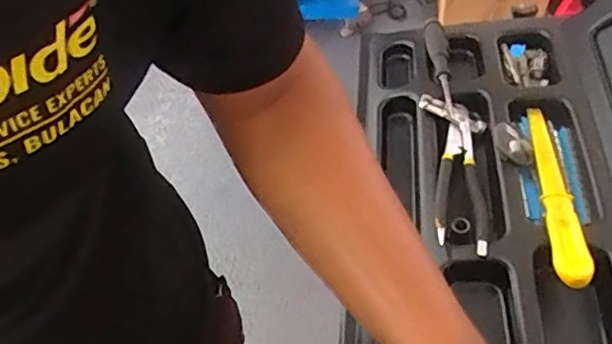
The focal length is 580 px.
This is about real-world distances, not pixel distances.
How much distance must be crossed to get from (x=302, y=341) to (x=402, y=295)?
110.3 cm

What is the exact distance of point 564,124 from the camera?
70.4cm

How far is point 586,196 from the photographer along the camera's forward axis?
0.644m

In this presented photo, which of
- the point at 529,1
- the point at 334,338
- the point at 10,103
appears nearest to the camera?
the point at 10,103

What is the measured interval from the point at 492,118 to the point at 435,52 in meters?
0.150

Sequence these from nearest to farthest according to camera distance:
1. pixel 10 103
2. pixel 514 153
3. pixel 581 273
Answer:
pixel 10 103 → pixel 581 273 → pixel 514 153

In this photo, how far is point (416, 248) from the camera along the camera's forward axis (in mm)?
365

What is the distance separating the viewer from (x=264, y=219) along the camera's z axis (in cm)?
151.0

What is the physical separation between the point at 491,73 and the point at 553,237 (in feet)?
0.919

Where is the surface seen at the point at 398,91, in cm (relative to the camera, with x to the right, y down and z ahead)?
(13.0, -11.3, 80.6)

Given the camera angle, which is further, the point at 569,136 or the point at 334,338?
the point at 334,338

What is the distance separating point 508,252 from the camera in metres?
0.616

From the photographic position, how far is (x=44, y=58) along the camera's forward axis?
218 mm

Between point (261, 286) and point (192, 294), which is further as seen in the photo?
point (261, 286)

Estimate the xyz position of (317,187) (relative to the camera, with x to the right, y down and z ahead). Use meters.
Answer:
(0.007, 0.010, 0.374)

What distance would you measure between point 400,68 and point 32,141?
2.211 feet

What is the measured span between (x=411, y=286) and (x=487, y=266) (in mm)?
283

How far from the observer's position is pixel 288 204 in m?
0.385

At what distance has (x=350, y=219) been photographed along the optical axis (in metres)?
0.370

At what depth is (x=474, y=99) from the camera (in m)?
0.759

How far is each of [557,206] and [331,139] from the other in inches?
14.06

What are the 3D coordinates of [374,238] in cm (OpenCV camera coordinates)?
(4.3, 4.2, 36.7)

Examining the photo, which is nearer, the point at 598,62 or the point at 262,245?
the point at 598,62
